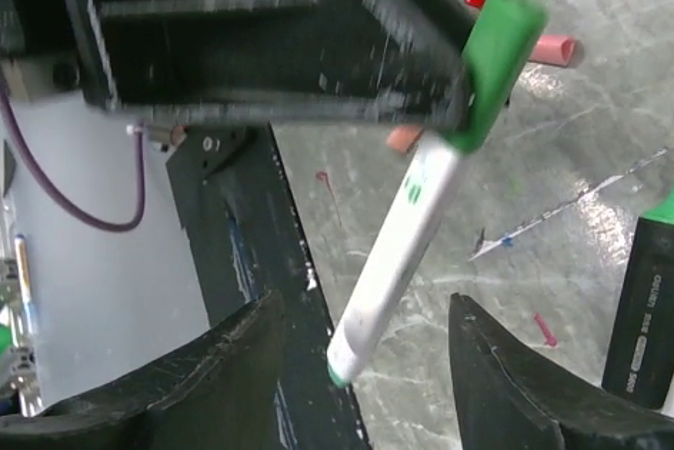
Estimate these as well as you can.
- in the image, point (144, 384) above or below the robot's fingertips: Below.
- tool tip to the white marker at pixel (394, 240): 2.4 centimeters.
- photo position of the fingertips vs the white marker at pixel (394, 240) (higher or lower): Lower.
